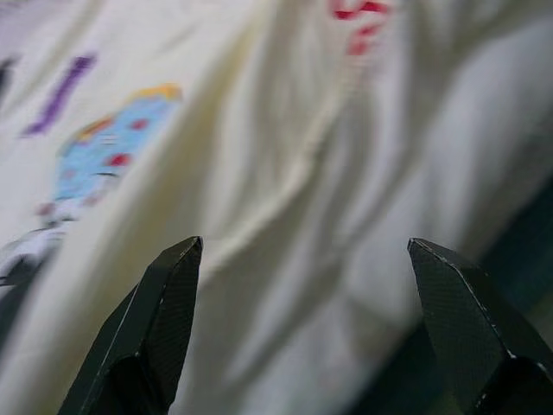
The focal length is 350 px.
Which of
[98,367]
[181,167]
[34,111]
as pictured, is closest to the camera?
[98,367]

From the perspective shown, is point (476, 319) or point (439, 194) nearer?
point (476, 319)

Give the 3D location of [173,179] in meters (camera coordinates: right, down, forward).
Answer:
(-0.044, -0.010, 0.148)

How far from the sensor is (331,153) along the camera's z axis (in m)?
0.164

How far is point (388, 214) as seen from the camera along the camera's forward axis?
170 mm

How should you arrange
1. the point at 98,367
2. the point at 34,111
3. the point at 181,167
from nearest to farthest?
the point at 98,367 < the point at 181,167 < the point at 34,111

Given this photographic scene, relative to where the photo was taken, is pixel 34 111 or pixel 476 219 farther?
pixel 34 111

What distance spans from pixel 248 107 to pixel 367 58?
0.067 m

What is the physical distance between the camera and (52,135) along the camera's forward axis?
1.089 feet

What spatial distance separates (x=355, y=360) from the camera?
0.165m

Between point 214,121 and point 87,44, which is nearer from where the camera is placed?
point 214,121

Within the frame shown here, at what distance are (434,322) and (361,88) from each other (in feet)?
0.388

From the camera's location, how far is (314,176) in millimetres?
161

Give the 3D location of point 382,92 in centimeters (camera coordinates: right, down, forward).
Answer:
(5.2, -5.5, 17.3)

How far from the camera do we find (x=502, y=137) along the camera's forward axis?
0.180 meters

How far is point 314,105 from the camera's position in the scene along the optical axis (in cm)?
17.0

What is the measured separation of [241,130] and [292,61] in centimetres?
4.7

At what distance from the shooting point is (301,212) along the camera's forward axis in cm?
15.9

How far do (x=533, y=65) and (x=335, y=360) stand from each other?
0.599ft

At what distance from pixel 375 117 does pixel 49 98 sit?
1.241ft

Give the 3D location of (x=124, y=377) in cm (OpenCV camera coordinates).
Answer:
(-2.8, 3.3, 6.5)

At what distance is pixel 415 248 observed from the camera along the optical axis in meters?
0.109

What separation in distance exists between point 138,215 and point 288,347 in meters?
0.087
